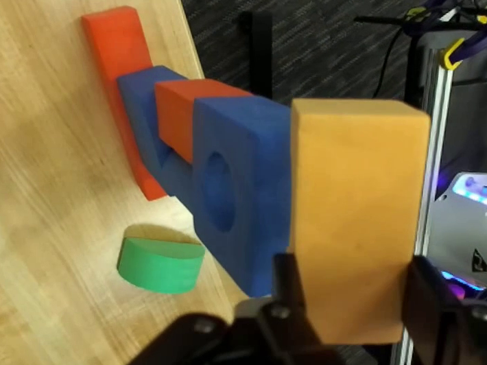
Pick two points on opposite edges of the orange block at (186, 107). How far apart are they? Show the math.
Real size ~ 5.0 cm
Endpoints: (160, 138), (211, 79)
Apparent size = sqrt((211 - 160)**2 + (138 - 79)**2) = 78 px
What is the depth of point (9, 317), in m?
0.464
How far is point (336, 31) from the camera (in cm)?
159.6
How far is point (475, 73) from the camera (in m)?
0.728
